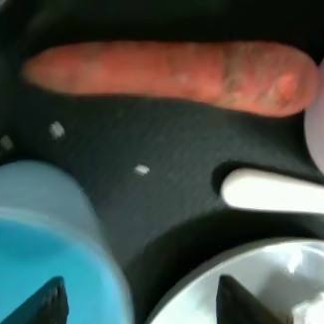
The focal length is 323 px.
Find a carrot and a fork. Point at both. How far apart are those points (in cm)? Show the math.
Carrot: at (173, 71), depth ≈ 13.4 cm
Fork: at (283, 193), depth ≈ 18.5 cm
Difference across the image ≈ 8.6 cm
Depth difference = 18.5 - 13.4 = 5.1 cm
Straight-line distance = sqrt(difference across the image^2 + depth difference^2) = sqrt(8.6^2 + 5.1^2) = 10.0 cm
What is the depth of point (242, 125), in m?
0.172
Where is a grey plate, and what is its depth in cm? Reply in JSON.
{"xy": [272, 297], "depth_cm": 21.2}
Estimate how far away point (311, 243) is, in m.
0.186
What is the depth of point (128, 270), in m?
0.188
